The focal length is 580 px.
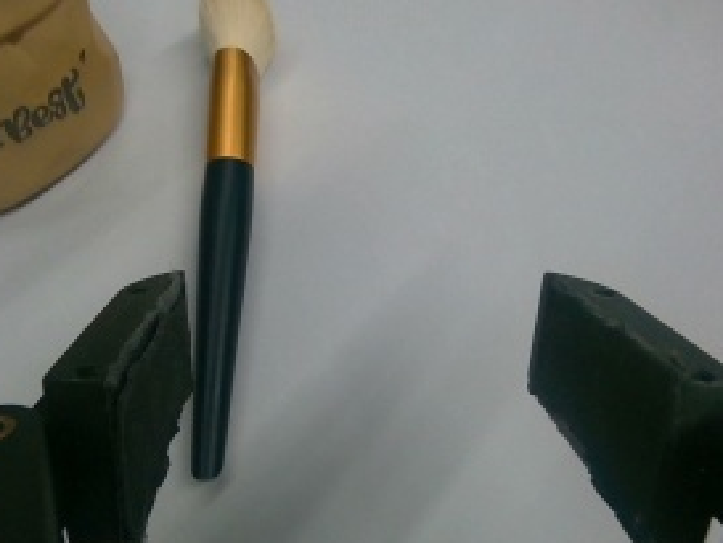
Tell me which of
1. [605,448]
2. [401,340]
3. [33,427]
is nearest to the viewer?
[33,427]

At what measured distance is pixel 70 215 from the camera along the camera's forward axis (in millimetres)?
189

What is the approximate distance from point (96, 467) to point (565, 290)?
0.07m

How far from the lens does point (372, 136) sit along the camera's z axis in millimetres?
223

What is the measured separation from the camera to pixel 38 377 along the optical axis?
0.16 metres

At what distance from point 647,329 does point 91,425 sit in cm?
7.3

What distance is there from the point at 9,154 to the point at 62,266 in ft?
0.12

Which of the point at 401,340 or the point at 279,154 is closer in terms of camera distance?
the point at 401,340

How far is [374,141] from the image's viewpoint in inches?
8.73

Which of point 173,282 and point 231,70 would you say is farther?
point 231,70

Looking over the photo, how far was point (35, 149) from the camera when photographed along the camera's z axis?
16.9cm

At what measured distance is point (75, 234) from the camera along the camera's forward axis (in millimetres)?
186

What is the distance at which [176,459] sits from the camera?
158 millimetres

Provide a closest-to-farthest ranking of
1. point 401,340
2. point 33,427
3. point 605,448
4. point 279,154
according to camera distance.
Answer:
1. point 33,427
2. point 605,448
3. point 401,340
4. point 279,154

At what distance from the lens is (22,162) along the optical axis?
169 mm

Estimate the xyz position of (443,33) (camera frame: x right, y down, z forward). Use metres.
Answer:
(0.035, -0.105, 0.256)

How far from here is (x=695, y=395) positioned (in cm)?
7.0

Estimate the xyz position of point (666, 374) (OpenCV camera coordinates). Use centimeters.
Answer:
(3.7, 1.3, 7.3)

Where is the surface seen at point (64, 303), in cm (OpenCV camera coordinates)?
(-9.4, 1.0, 17.5)

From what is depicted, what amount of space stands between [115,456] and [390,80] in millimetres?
203

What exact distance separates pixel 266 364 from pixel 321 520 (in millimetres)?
48

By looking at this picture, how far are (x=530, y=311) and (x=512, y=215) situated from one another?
1.48 inches
